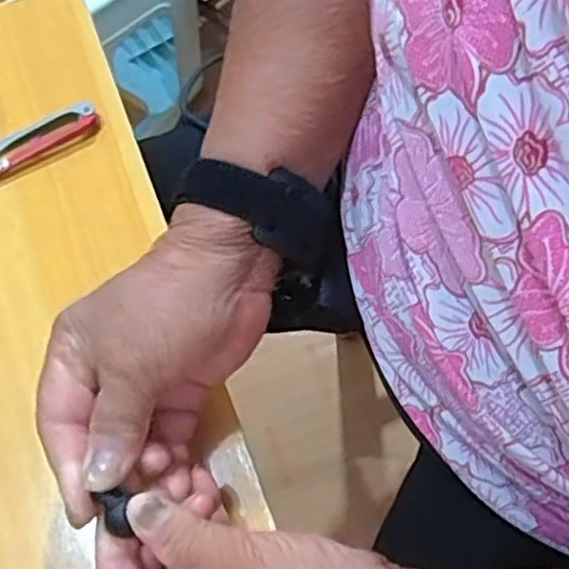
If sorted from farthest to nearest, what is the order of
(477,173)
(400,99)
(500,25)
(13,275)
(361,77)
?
(13,275) → (361,77) → (400,99) → (477,173) → (500,25)

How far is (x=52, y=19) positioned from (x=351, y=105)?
247 millimetres

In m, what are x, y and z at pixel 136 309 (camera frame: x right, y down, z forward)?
(-0.060, 0.011, 0.299)

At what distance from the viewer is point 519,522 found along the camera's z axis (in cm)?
33.3

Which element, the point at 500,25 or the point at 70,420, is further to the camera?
the point at 70,420

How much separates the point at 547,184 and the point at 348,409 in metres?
0.681

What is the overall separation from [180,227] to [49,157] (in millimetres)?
164

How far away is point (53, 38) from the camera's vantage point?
468mm

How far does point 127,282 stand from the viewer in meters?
0.310

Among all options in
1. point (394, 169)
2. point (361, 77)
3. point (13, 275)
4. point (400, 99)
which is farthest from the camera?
point (13, 275)

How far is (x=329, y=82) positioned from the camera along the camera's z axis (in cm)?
31.1

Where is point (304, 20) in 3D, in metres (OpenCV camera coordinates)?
(0.009, -0.110, 0.303)

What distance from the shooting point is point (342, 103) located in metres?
0.319

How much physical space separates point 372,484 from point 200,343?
0.572m

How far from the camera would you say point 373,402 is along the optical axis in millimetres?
863

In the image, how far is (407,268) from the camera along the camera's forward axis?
28.9 cm

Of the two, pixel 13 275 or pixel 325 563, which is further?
pixel 13 275

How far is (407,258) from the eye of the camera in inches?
11.39

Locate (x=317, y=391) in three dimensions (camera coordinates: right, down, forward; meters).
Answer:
(0.042, 0.135, 0.878)

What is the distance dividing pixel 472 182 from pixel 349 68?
0.110m

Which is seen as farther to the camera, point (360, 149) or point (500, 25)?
point (360, 149)

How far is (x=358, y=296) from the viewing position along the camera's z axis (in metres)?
0.347

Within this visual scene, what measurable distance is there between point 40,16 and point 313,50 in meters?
0.253
